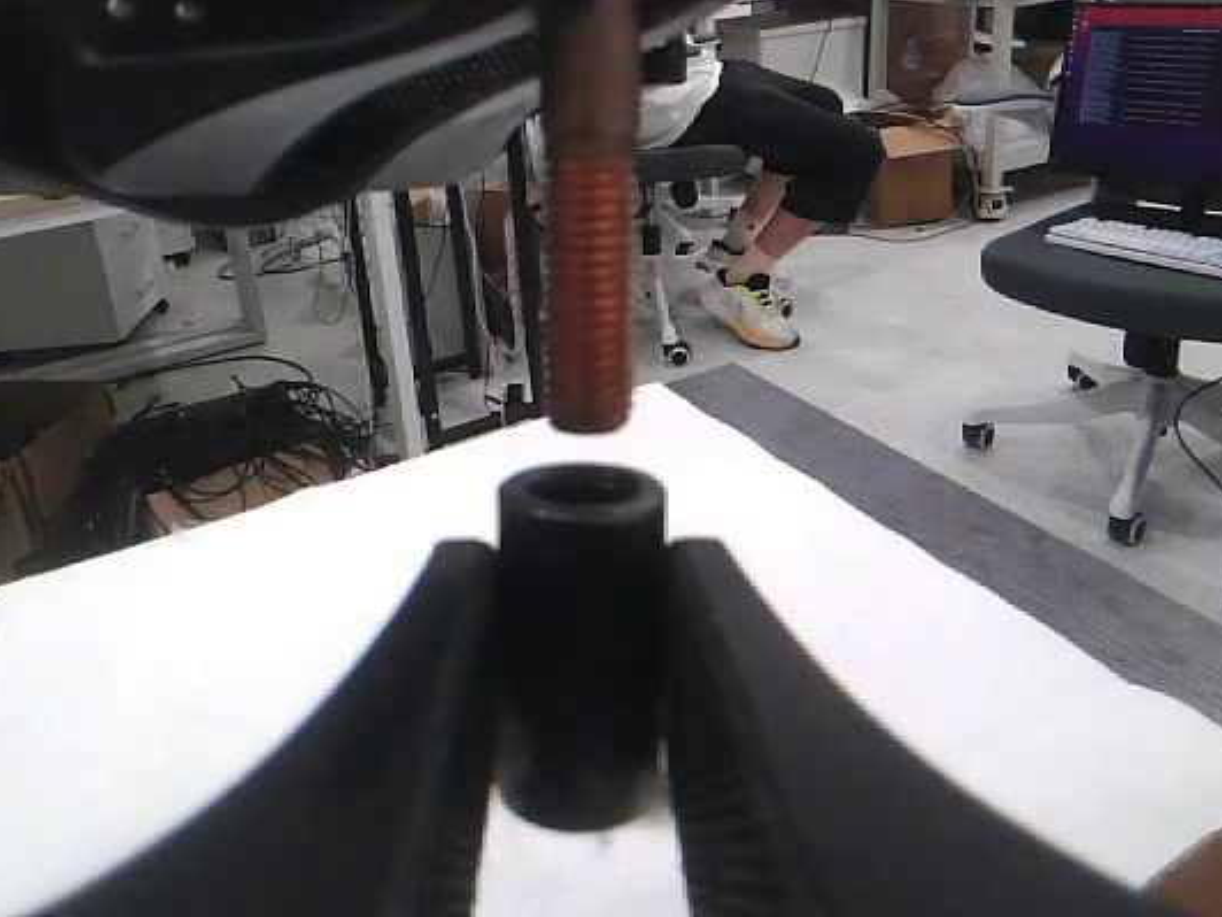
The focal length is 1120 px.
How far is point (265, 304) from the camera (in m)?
3.21
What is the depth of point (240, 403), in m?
2.15
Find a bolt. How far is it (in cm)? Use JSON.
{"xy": [591, 230], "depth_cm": 10.2}
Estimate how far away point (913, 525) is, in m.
0.68
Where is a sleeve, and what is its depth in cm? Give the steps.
Location: (582, 663)
Endpoints: (579, 465), (579, 833)
Apparent span = 833 - 465 = 368 px
Actual span ≈ 3.5 cm
Distance = focal length × actual span / apparent span = 1120 × 3.5 / 368 = 10.7 cm
